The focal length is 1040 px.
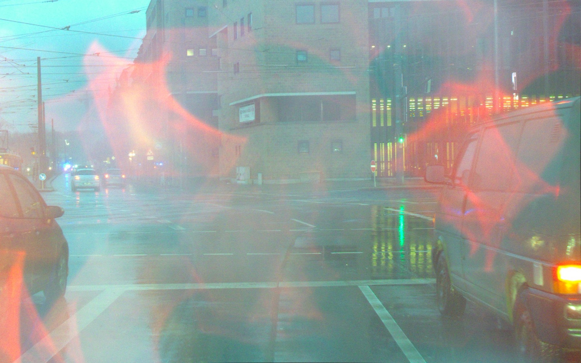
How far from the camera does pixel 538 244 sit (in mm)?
6225

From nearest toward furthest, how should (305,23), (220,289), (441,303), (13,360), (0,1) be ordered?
(441,303), (13,360), (220,289), (0,1), (305,23)

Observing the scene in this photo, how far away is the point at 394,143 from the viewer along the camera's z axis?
75.0 m

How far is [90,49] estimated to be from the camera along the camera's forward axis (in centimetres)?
1937

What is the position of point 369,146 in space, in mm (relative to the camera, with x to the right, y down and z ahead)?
(5824, -2269, 75154)

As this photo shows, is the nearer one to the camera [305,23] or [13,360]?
[13,360]

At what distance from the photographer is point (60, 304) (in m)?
8.47

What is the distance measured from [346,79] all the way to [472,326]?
228 ft

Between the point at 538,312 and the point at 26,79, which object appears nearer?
the point at 538,312

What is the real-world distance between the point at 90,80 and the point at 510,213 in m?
13.5

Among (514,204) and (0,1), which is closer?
(514,204)

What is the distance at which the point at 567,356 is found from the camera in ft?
19.7

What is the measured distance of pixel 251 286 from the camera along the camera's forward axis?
490 inches

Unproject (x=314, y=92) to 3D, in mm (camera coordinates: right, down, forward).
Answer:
(1873, -6186, 75203)

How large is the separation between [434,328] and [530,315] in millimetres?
575

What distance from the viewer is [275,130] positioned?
75329 mm

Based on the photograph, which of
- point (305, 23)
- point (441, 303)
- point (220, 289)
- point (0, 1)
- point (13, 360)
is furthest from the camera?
point (305, 23)

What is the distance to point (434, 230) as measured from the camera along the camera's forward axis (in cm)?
629

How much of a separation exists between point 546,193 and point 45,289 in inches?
166

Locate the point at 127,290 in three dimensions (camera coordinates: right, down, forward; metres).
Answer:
(-1.87, 1.30, 12.06)

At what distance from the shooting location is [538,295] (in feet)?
20.1

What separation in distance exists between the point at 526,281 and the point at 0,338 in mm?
4425

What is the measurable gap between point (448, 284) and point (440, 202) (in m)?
0.49
